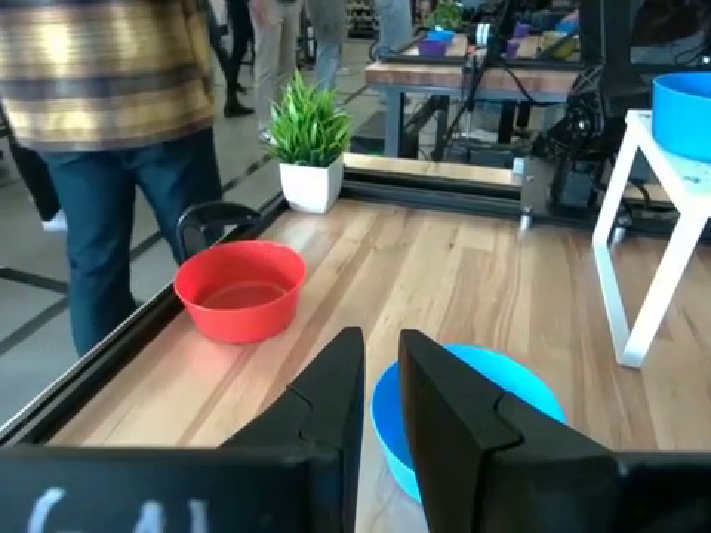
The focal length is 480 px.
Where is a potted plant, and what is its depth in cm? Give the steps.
Pixel: (308, 131)
Edges: (297, 208), (316, 90)
Size in pixels = √((316 − 297)² + (208 − 90)²) = 120 px
Real size ≈ 15.5 cm
Depth = focal length × real size / size in pixels = 480 × 15.5 / 120 = 62.0 cm
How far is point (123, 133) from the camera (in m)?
0.809
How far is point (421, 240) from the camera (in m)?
0.596
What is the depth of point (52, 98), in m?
0.766
